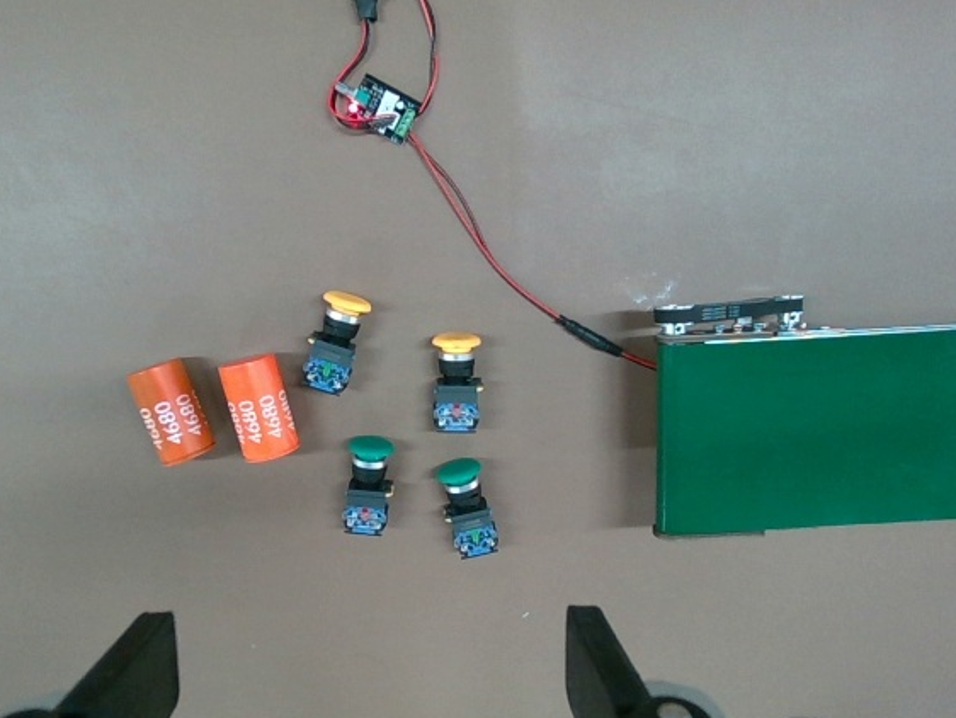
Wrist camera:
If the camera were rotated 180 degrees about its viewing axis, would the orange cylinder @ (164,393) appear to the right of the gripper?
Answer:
yes
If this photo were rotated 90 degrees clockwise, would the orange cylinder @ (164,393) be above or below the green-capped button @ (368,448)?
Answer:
above
